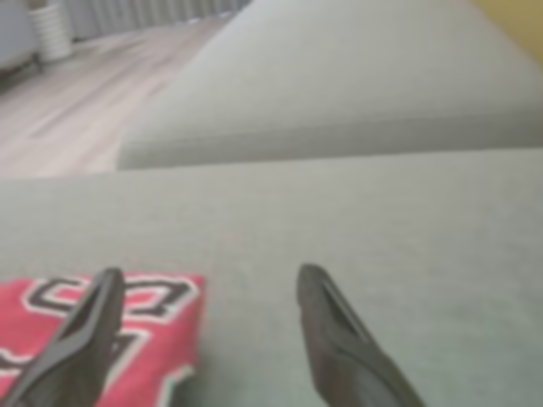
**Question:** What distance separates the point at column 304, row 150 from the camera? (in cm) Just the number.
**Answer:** 52.4

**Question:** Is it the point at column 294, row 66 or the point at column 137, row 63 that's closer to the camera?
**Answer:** point at column 294, row 66

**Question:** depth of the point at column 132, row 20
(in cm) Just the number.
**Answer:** 367.9

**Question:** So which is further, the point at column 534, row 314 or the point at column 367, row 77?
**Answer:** point at column 367, row 77

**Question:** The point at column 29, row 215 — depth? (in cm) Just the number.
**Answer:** 33.5

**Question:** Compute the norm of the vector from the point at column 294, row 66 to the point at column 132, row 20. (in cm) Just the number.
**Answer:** 356.1

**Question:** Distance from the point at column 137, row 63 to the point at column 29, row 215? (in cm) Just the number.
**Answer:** 247.0

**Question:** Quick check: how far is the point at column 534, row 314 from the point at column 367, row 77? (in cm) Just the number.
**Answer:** 42.4

